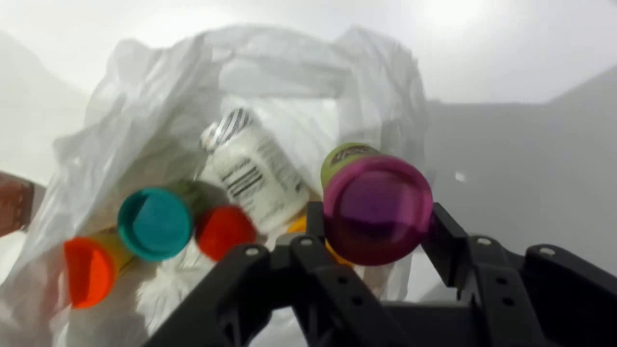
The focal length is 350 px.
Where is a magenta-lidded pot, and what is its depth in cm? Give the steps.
Pixel: (379, 212)
Edges: (322, 207), (432, 200)
Size in pixels = √((432 − 322)² + (207 − 200)²) = 110 px
Physical size ≈ 4.8 cm
Depth = focal length × physical size ÷ size in pixels = 350 × 4.8 ÷ 110 = 15.3 cm
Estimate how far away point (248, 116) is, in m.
0.253
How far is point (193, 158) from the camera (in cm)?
28.0
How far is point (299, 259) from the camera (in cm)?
11.5
